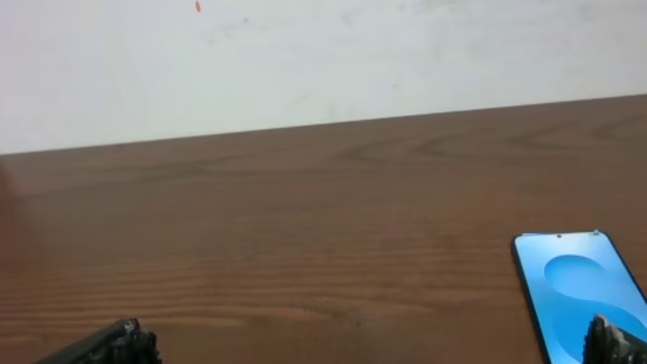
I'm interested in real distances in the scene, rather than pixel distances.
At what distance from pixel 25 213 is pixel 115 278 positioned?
0.664ft

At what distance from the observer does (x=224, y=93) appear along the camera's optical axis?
615 millimetres

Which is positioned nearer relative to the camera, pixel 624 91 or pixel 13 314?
pixel 13 314

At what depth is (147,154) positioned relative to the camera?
62.2 centimetres

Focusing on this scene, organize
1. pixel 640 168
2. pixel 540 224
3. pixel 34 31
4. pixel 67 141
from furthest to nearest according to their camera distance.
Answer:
pixel 67 141 → pixel 34 31 → pixel 640 168 → pixel 540 224

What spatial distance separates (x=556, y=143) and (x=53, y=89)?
640mm

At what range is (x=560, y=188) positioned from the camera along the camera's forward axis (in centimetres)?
40.9

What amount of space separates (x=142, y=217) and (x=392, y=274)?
0.907 ft

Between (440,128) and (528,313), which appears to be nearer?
(528,313)

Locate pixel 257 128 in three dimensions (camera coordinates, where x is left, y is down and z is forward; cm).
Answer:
(8.9, -7.3, 63.7)

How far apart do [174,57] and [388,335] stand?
0.459 meters

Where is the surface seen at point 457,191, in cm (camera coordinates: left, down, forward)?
(-13.2, 0.9, 43.2)

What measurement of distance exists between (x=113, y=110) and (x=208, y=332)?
0.424 meters

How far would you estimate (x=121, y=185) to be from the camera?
21.89 inches

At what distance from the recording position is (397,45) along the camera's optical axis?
562mm

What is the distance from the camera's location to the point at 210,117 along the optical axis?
0.635 metres

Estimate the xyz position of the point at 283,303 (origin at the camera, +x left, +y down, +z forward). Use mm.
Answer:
(29, 91, 341)

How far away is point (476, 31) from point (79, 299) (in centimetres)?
50.4

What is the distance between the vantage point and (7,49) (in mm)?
616

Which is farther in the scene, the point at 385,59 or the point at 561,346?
the point at 385,59

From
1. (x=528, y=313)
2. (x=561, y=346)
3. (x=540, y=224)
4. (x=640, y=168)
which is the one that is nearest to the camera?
(x=561, y=346)

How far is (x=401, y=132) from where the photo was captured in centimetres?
56.3

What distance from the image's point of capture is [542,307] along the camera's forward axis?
0.939 ft
